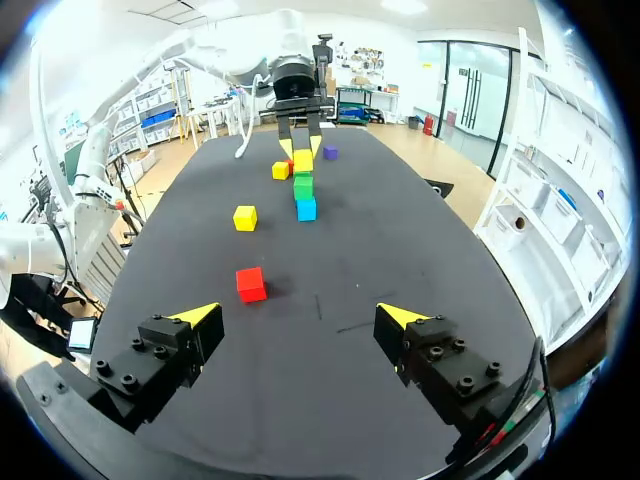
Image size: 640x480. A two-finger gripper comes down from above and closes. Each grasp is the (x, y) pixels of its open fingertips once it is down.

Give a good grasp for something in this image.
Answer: [[232, 222], [262, 222]]

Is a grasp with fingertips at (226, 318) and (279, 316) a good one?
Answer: No

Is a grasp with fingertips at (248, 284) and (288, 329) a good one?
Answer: No

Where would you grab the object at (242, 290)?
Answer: [[233, 292], [273, 285]]

